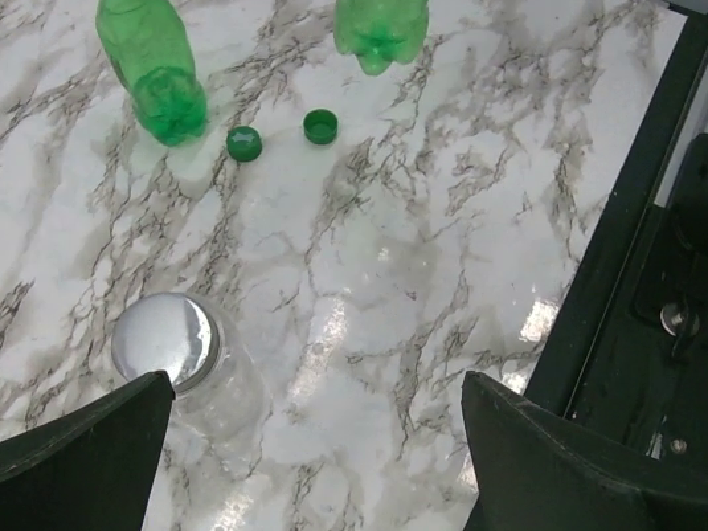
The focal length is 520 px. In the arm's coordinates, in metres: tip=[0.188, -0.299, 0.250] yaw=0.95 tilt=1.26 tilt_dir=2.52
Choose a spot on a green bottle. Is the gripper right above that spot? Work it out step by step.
Green bottle: pixel (140, 29)
Going straight down, the gripper lands at: (321, 472)
Offset right in the image ≈ -0.125 m
Offset up in the image ≈ 0.272 m
Image right, in the arm's axes = (cos(yaw), sin(yaw)) = (cos(0.95), sin(0.95)) = (0.582, 0.813)
Image up, in the arm's axes = (-sin(yaw), cos(yaw)) = (-0.813, 0.582)
Move = offset right × image right + offset up × image up = -0.125 × (0.582, 0.813) + 0.272 × (-0.813, 0.582) = (-0.294, 0.057) m
Goal = tip + move = (0.188, -0.299) + (-0.294, 0.057) = (-0.106, -0.242) m
Length of the move = √((-0.294)² + 0.057²) = 0.299 m
Lined up (within 0.02 m)? 0.299 ≥ 0.02, so no
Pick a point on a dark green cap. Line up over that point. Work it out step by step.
Dark green cap: pixel (244, 141)
Going straight down, the gripper lands at: (321, 472)
Offset right in the image ≈ -0.069 m
Offset up in the image ≈ 0.268 m
Image right, in the arm's axes = (cos(yaw), sin(yaw)) = (cos(0.95), sin(0.95)) = (0.582, 0.813)
Image up, in the arm's axes = (-sin(yaw), cos(yaw)) = (-0.813, 0.582)
Move = offset right × image right + offset up × image up = -0.069 × (0.582, 0.813) + 0.268 × (-0.813, 0.582) = (-0.258, 0.100) m
Goal = tip + move = (0.188, -0.299) + (-0.258, 0.100) = (-0.070, -0.199) m
Length of the move = √((-0.258)² + 0.100²) = 0.277 m
Lined up before the move (within 0.02 m)? 0.277 ≥ 0.02, so no
